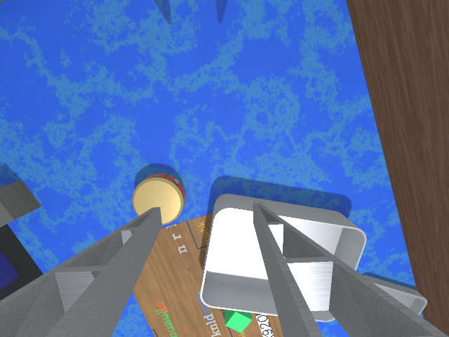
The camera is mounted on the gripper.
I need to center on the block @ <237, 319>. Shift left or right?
Right, I think.
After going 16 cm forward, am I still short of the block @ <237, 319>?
Yes
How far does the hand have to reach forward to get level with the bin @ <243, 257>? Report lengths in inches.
About 10 in.
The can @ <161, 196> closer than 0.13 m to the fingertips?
No
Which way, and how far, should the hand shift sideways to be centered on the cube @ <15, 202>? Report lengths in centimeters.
Just about 33 cm left.
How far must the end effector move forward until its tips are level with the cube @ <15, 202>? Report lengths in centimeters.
22 cm in the pointing direction.
